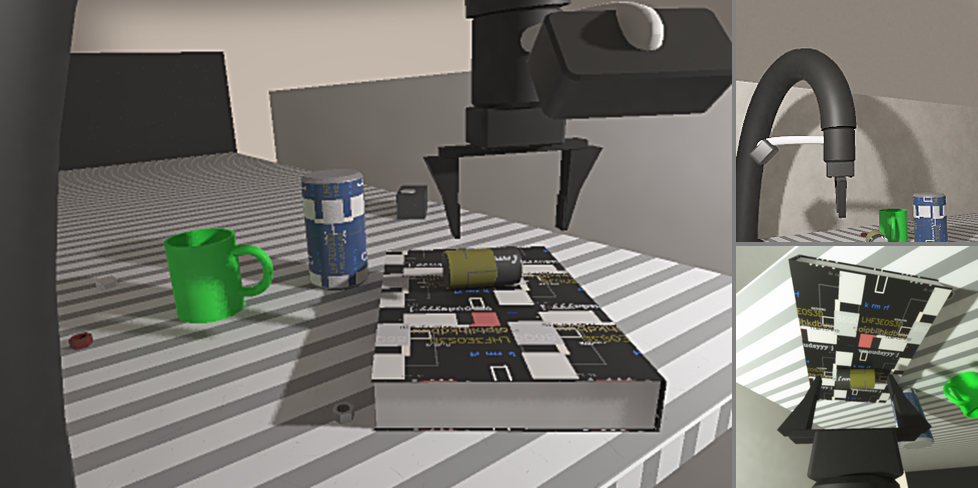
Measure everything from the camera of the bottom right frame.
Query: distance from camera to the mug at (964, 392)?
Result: 27.9 centimeters
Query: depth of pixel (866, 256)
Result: 15.2 centimeters
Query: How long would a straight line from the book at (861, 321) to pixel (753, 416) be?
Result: 53.9 centimeters
